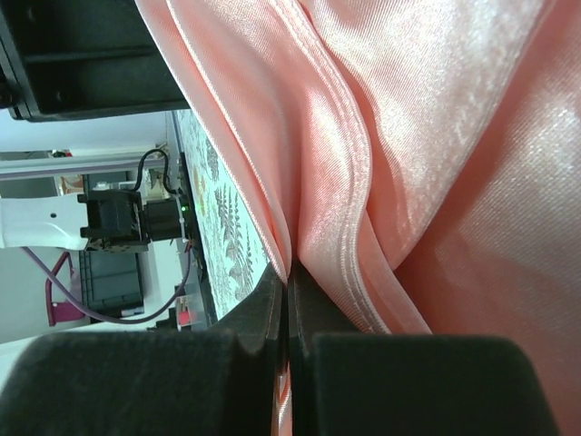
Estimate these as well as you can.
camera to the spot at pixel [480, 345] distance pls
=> 0.033 m or so.
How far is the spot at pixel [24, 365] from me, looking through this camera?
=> I'd say 0.032 m.
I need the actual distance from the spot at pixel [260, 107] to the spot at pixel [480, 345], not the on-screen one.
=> approx 0.100 m
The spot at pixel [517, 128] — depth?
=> 0.066 m.
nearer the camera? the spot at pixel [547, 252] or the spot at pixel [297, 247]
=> Closer: the spot at pixel [547, 252]
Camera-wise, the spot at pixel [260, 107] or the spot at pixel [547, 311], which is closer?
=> That would be the spot at pixel [547, 311].
